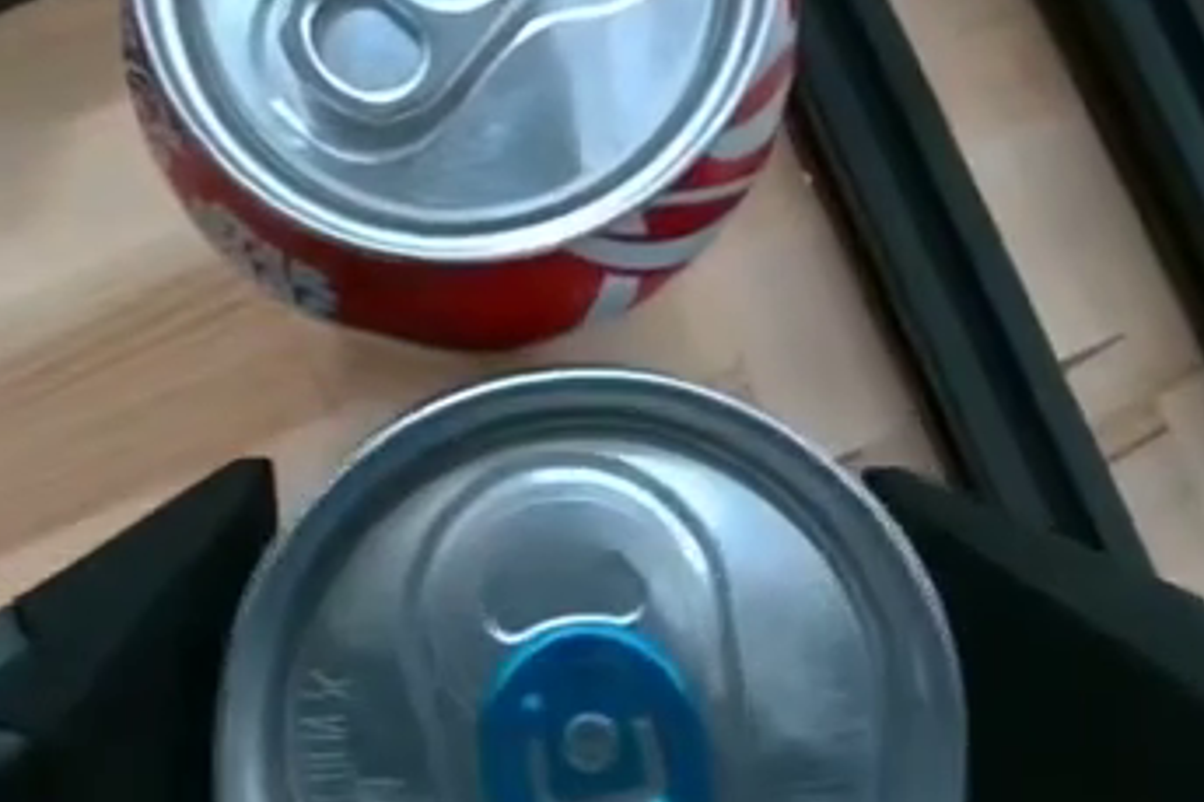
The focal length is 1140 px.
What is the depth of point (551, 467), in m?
0.081
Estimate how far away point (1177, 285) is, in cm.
20.9
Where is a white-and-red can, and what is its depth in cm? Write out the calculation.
Position in the image: (463, 19)
Opposite edges: (127, 15), (789, 15)
Apparent size = 789 - 127 = 662 px
True size ≈ 5.5 cm
Depth = focal length * true size / apparent size = 1140 * 5.5 / 662 = 9.5 cm
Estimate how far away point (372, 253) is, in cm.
9.2
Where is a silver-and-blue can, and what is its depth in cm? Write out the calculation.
Position in the image: (596, 716)
Opposite edges: (232, 654), (953, 654)
Apparent size = 953 - 232 = 721 px
True size ≈ 5.1 cm
Depth = focal length * true size / apparent size = 1140 * 5.1 / 721 = 8.1 cm
